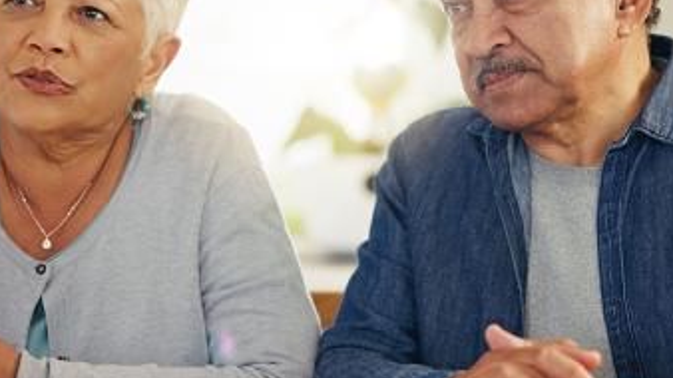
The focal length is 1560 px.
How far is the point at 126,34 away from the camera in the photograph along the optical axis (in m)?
1.92

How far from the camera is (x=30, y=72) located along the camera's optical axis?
189 cm

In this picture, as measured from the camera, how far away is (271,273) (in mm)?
1864

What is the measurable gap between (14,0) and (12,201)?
0.83ft

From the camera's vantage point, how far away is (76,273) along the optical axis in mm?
1880

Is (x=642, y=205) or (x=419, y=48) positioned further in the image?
(x=419, y=48)

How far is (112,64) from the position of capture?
192cm

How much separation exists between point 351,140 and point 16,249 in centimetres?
172

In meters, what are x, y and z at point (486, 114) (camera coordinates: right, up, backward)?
(0.18, 0.09, -1.82)

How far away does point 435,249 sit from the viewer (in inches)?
72.9

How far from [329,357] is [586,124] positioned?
1.36 feet

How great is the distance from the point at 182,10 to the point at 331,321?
45cm

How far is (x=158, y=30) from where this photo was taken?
1.97 metres

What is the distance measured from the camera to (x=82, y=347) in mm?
1869

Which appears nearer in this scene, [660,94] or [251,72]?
[660,94]

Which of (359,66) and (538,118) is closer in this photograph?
(538,118)

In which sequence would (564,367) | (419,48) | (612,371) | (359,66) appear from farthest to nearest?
(419,48), (359,66), (612,371), (564,367)

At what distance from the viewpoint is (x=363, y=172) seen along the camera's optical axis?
358 cm

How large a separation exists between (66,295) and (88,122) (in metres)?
0.22

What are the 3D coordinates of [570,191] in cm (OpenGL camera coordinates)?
(28, 0, -184)

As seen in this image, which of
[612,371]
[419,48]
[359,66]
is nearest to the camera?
[612,371]

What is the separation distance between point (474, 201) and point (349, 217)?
5.97 feet

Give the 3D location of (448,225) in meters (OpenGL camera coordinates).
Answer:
(0.13, -0.04, -1.86)
